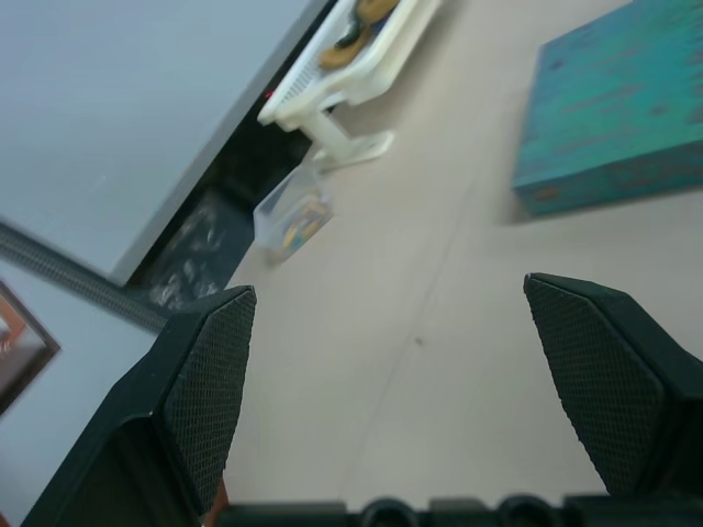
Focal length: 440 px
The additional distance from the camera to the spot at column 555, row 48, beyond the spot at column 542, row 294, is 25 cm.
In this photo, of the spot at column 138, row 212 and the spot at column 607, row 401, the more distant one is the spot at column 138, row 212.
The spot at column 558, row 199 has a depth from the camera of 28 cm.
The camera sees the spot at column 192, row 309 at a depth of 9 cm.
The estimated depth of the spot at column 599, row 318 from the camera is 7 cm.
